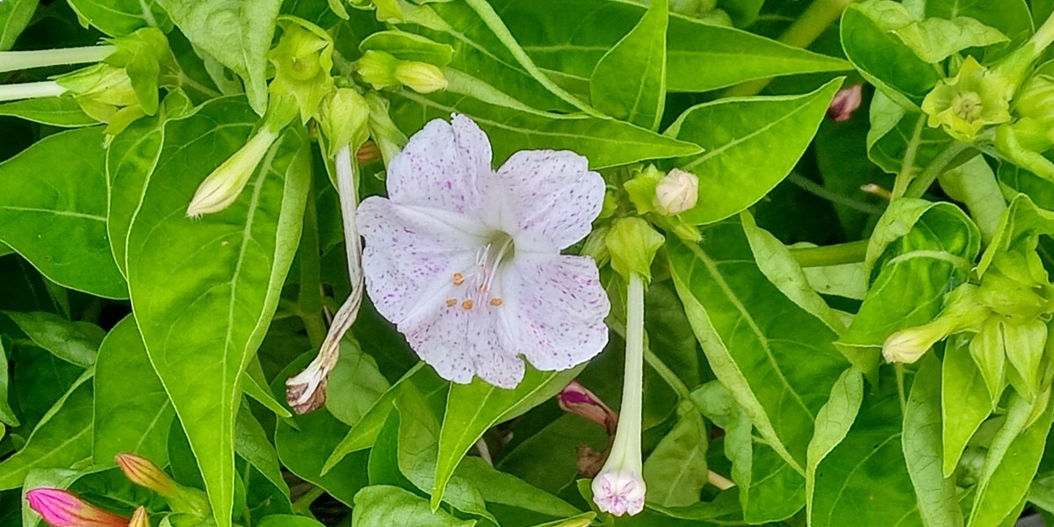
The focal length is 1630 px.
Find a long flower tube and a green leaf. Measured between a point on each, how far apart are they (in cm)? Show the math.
Long flower tube: at (626, 443), depth ~ 22.3 cm
Green leaf: at (542, 131), depth ~ 21.7 cm
Gap in the image plane ~ 4.4 cm
Depth gap = 22.3 - 21.7 = 0.6 cm
Distance = sqrt(gap in the image plane**2 + depth gap**2) = sqrt(4.4**2 + 0.6**2) = 4.4 cm
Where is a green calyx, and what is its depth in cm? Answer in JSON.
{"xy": [302, 65], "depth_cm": 20.7}
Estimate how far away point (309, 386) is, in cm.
21.9
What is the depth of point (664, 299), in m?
0.264
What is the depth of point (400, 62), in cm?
21.0
